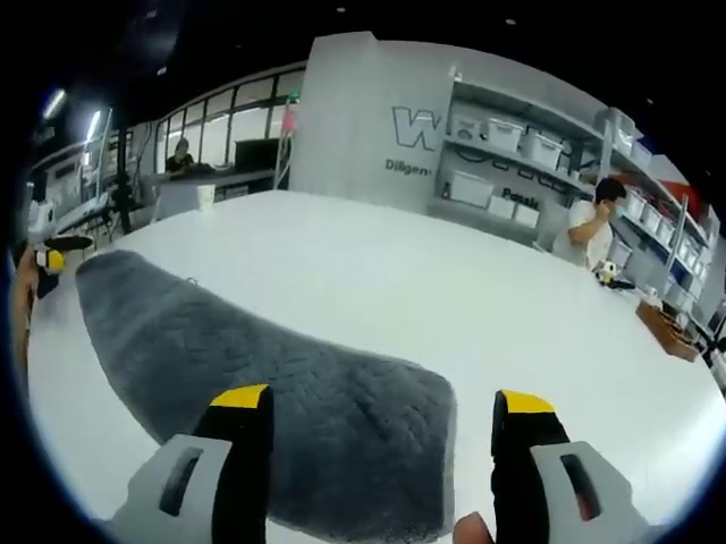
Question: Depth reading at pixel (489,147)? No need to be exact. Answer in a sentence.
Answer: Relative to the camera, pixel (489,147) sits at a depth of 153 cm.

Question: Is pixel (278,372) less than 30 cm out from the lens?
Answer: yes

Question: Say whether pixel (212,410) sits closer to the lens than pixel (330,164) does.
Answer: yes

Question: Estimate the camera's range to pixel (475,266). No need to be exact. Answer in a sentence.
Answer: The distance from the camera to pixel (475,266) is 51 cm.

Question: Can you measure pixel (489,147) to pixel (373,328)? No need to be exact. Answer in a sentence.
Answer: The vector from pixel (489,147) to pixel (373,328) has a length of 190 cm.

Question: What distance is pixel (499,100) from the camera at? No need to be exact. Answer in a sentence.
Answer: The distance between the lens and pixel (499,100) is 150 cm.

